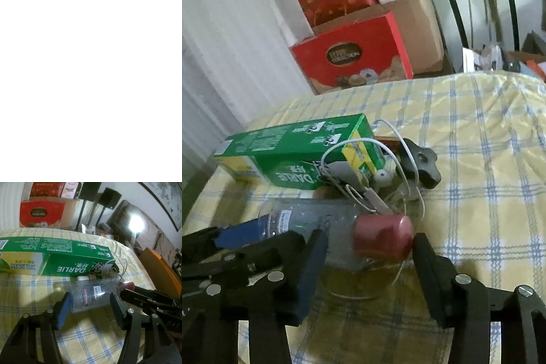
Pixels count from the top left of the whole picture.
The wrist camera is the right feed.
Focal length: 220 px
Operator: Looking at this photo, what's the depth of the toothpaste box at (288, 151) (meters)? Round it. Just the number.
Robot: 0.17
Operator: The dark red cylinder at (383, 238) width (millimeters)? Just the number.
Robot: 34
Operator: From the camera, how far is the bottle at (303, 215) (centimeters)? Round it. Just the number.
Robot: 14
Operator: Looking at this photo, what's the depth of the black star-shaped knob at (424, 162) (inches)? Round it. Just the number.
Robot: 6
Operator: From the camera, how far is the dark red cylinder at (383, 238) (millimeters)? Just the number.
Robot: 111
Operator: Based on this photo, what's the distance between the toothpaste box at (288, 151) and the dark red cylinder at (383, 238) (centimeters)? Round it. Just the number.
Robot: 11
